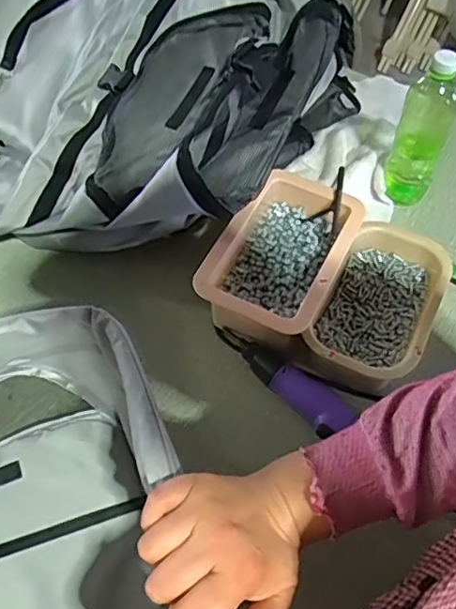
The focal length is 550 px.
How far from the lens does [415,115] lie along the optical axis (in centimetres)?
71.8

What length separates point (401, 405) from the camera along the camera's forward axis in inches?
14.49

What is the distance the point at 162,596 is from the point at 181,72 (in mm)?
588

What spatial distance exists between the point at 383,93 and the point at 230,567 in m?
0.827

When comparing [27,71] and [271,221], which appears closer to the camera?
[271,221]

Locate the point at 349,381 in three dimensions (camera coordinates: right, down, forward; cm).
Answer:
(14.1, 9.0, 63.8)

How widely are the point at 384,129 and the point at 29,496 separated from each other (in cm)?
70.5

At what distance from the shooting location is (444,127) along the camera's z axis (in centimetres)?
70.6

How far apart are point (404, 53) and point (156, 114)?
1996mm

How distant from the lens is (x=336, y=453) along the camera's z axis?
0.375 m

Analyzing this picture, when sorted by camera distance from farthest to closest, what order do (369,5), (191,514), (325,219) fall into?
(369,5)
(325,219)
(191,514)

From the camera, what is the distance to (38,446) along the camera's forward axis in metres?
0.592

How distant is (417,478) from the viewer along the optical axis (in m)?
0.341

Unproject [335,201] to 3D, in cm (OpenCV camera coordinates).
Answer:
(12.8, -12.3, 66.3)

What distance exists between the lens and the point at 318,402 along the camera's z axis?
59.5 centimetres

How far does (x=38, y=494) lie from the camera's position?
1.849ft

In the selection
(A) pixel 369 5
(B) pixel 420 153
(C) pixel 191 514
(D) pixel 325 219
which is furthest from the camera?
(A) pixel 369 5

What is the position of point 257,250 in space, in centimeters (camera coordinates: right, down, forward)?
(3.7, -6.7, 68.8)

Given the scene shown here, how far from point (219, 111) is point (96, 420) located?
0.366 m

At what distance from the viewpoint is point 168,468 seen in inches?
14.78

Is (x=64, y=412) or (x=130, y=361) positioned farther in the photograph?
(x=64, y=412)

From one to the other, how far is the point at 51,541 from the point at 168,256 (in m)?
0.391

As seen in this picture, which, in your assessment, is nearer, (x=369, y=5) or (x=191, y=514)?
(x=191, y=514)
